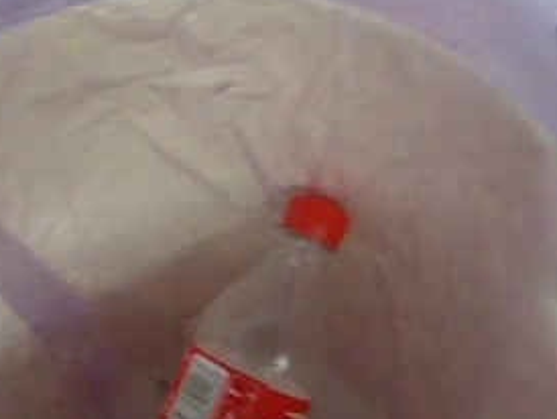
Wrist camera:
Query: am i right that pixel (535, 155) is further from camera than pixel (444, 182)
(Y/N)
Result: N
Query: Okay, pixel (192, 216) versus pixel (11, 78): which one's closer to the camera?
Result: pixel (11, 78)
Query: Which sits closer to the camera, pixel (33, 100) or pixel (525, 196), in this frame?
Result: pixel (525, 196)
Query: Distance of the pink liner seen at (88, 100) from the lens?
Result: around 32.6 cm
Query: Estimate depth: pixel (468, 245).
Result: around 32.7 cm
